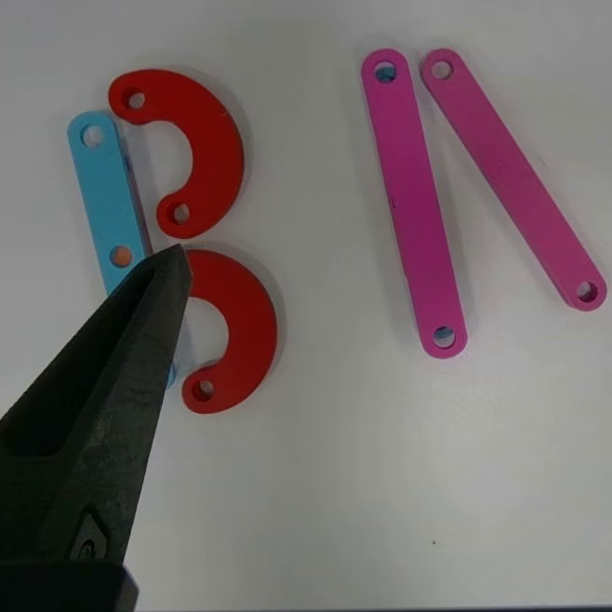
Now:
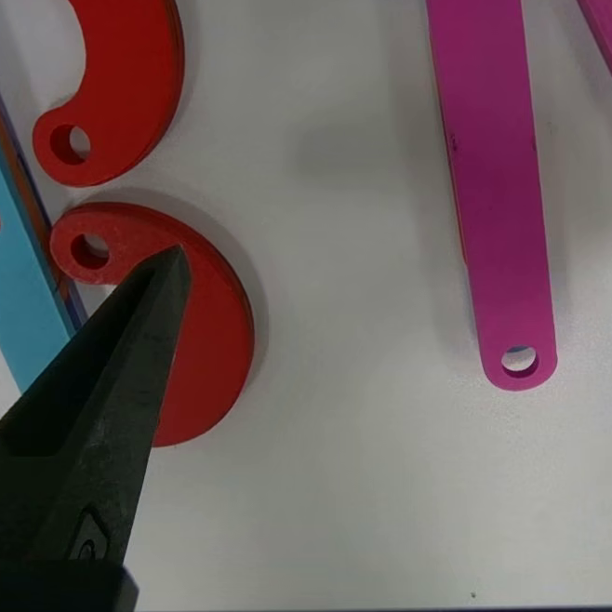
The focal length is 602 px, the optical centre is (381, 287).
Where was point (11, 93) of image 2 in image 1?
[145, 193]
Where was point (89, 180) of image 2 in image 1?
[187, 235]
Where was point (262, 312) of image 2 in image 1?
[283, 318]
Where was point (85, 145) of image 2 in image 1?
[186, 214]
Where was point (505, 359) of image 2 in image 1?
[435, 337]
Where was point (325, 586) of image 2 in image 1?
[323, 536]
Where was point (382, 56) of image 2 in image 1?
[353, 163]
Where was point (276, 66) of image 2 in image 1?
[295, 170]
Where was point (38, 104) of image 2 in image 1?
[159, 194]
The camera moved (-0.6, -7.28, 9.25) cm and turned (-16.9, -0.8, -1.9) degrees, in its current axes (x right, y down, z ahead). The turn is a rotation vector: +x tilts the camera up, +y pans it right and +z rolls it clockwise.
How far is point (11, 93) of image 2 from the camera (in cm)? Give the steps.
Same point in image 1: (145, 193)
Lens distortion: small
With the camera's turn undone = (145, 193) rotated by (16.9, 0.8, 1.9) degrees = (139, -11)
Parallax in x = 139 - 11 = 128 px
Pixels from centre = 139 - 381 = -242 px
Depth = (focal length * move right - pixels from centre * move ahead) / parallax = (602 * (-0.6) - (-242) * 9.25) / 128 = (-361.2 - (-2238.5)) / 128 = 1877.3 / 128 = 14.7 cm
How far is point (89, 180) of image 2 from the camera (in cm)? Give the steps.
Same point in image 1: (187, 235)
Lens distortion: small
With the camera's turn undone = (187, 235) rotated by (16.9, 0.8, 1.9) degrees = (187, 39)
Parallax in y = 39 - 180 = -141 px
Pixels from centre = 39 - 287 = -248 px
Depth = (focal length * move down - pixels from centre * move ahead) / parallax = (602 * (-7.28) - (-248) * 9.25) / (-141) = (-4382.56 - (-2294)) / (-141) = -2088.56 / (-141) = 14.8 cm
